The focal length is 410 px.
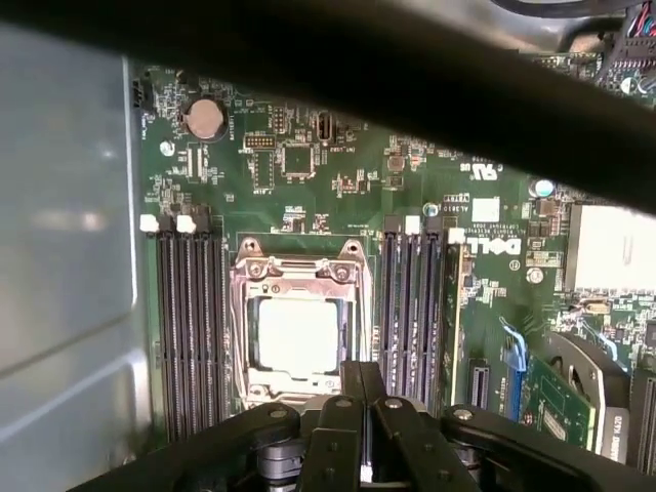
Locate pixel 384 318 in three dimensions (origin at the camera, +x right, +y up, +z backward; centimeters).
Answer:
(3.0, -3.6, -21.4)

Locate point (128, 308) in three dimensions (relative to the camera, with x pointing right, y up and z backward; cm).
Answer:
(-11.0, -3.1, -22.0)

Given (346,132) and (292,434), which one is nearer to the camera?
(292,434)

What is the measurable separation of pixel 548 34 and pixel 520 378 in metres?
0.172

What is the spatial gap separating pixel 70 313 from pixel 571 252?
23.7 cm

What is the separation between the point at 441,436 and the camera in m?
0.094

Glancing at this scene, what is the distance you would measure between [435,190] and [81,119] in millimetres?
170

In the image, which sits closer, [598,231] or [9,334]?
[9,334]

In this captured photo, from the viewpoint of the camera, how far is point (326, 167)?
0.210m

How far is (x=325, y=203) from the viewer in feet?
0.697

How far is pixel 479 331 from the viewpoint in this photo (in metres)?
0.211

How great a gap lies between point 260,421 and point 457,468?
47mm

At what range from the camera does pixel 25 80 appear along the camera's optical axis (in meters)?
0.150

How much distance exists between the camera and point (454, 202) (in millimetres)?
205

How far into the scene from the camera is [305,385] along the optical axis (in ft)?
0.725

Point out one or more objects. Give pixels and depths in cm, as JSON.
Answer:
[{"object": "socket", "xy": [300, 325], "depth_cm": 21.5}]

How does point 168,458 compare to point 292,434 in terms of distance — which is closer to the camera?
point 168,458

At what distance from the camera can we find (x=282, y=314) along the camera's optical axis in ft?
0.706
